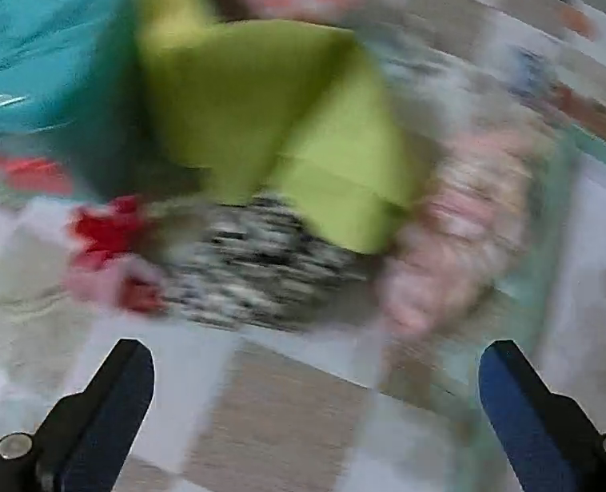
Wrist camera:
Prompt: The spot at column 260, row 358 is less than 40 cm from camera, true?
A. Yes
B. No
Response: A. Yes

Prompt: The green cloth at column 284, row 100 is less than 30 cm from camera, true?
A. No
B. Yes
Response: B. Yes

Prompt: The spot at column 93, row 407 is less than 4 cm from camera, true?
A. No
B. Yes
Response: A. No

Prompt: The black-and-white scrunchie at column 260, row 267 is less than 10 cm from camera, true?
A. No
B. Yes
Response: A. No

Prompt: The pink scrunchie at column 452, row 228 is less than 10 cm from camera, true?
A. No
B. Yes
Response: A. No

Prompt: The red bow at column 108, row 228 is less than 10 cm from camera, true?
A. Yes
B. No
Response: B. No

